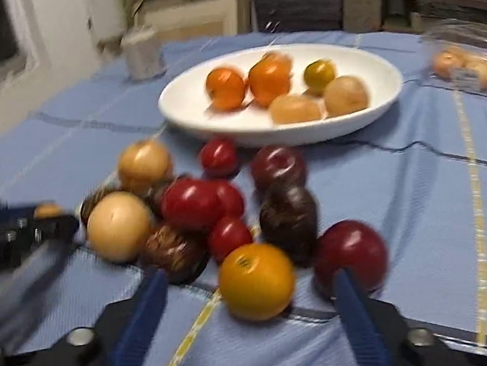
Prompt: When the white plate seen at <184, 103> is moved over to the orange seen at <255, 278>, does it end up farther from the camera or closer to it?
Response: closer

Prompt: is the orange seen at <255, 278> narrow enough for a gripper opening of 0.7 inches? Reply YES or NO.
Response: NO

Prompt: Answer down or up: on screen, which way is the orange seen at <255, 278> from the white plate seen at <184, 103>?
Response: down

